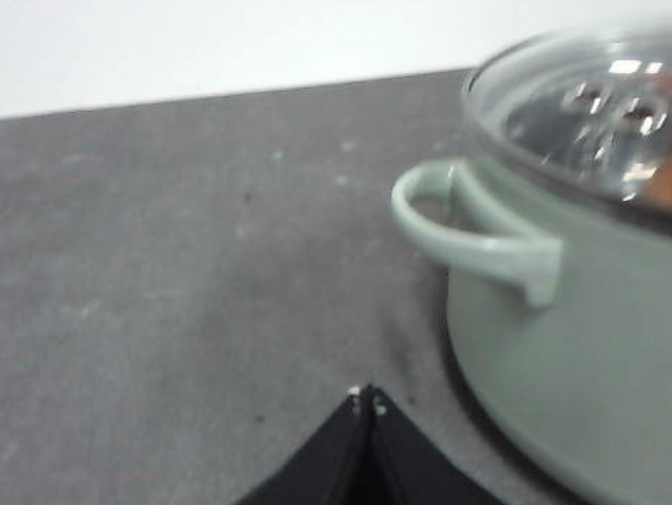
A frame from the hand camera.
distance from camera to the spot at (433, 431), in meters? Depth: 0.291 meters.
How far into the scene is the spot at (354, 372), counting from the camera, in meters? Roughly 0.329 meters from the viewpoint.
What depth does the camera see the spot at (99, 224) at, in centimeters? 48.6 centimeters or so.
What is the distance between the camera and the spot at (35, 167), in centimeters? 59.0 centimeters.
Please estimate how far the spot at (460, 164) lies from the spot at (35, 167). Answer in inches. Straight line: 18.2 inches.
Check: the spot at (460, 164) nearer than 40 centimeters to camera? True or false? true
